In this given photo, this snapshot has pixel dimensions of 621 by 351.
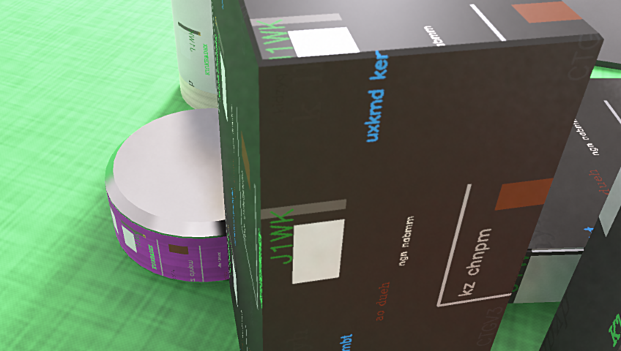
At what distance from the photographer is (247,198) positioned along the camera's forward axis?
0.145 m

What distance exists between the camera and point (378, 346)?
0.519 ft

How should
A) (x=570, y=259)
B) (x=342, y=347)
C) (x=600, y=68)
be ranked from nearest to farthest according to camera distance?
(x=342, y=347), (x=570, y=259), (x=600, y=68)

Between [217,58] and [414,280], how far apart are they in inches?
3.52

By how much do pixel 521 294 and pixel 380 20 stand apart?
0.613 feet

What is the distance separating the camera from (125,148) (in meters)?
0.283

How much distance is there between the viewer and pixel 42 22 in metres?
0.439

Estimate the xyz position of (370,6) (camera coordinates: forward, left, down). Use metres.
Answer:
(0.117, -0.011, -0.030)

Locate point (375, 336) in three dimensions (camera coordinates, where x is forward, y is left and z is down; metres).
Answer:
(0.155, -0.015, 0.038)

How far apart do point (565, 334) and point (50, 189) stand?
0.235 metres

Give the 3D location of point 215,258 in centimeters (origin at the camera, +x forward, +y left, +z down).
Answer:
(25.8, 3.8, 3.3)

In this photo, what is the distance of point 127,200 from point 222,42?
0.116m

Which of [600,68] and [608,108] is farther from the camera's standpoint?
[600,68]

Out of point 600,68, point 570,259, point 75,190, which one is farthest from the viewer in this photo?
point 600,68

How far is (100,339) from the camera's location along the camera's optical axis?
24.9 cm

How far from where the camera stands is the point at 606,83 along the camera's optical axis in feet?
1.132

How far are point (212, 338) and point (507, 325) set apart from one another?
4.61 inches

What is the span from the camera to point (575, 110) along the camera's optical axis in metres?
0.122

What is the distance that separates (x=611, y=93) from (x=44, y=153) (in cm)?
29.4

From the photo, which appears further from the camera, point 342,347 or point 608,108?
point 608,108

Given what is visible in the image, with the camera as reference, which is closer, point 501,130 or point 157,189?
point 501,130

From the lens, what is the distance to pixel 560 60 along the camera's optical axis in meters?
0.113

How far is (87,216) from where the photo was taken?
0.300 metres
